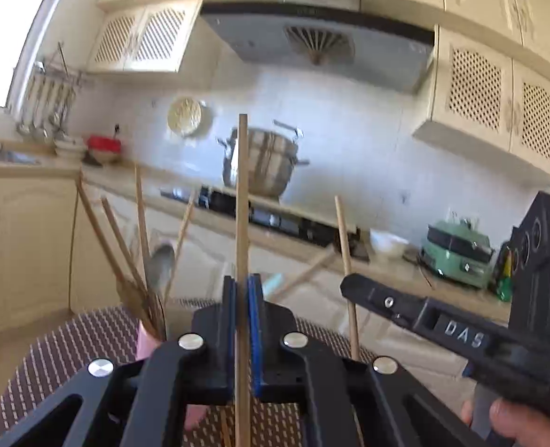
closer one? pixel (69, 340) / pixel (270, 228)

pixel (69, 340)

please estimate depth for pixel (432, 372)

753 mm

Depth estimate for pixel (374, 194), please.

1304 mm

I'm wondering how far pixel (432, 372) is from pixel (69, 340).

972 mm

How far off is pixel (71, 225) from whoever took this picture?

1058 mm

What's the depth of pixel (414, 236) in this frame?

1273 mm

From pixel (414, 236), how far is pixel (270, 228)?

765 mm

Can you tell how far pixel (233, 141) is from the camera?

1070 mm

